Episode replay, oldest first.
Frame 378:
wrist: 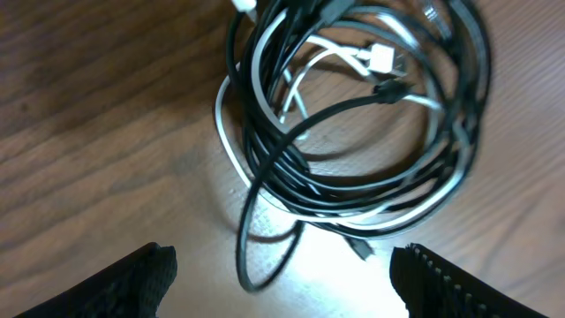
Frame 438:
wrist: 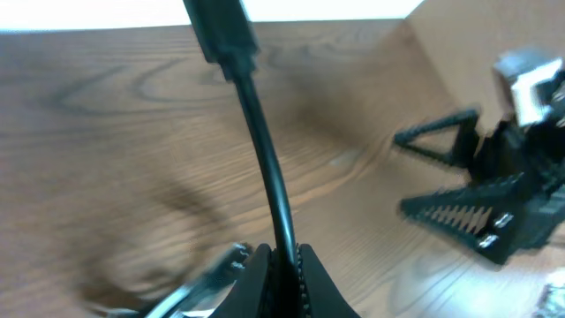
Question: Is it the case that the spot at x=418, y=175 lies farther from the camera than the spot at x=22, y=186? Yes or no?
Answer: yes

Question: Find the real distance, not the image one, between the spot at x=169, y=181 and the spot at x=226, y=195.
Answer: 3.0 inches

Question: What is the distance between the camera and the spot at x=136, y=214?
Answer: 13.3 inches

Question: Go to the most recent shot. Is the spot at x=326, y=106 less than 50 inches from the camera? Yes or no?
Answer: yes

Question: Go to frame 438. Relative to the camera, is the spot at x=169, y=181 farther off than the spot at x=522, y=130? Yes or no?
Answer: yes

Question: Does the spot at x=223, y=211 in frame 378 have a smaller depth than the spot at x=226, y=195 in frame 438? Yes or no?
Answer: yes

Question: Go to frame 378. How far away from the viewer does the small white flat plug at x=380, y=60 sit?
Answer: 6.4 inches

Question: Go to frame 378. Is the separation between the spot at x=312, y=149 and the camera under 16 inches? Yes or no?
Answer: yes

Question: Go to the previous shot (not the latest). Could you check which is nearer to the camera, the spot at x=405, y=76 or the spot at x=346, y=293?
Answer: the spot at x=405, y=76

